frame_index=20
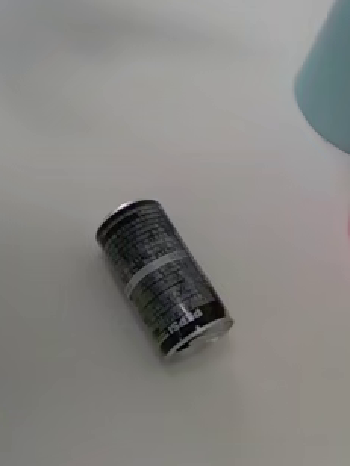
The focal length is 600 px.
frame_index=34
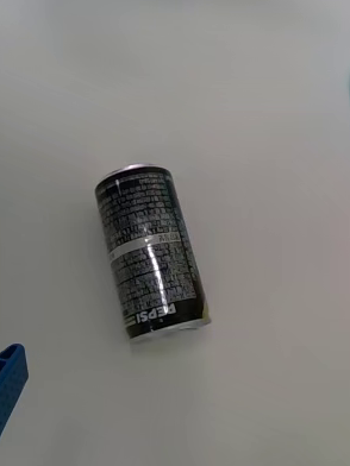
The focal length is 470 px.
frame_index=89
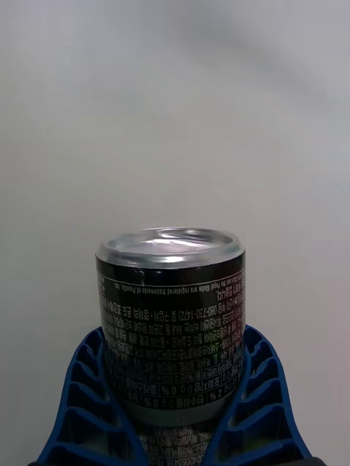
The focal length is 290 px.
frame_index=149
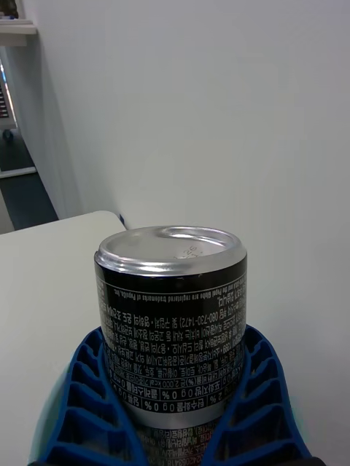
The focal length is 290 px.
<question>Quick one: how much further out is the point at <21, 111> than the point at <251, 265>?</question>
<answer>181.4 cm.</answer>
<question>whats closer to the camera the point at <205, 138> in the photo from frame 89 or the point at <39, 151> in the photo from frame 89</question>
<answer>The point at <39, 151> in the photo from frame 89.</answer>
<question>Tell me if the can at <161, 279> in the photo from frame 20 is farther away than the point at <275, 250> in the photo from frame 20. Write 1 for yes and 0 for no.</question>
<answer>0</answer>
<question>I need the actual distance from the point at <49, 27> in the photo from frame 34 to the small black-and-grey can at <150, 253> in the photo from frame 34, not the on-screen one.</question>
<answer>21.5 cm.</answer>
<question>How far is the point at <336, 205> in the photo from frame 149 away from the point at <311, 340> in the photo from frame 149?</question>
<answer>14.5 cm.</answer>
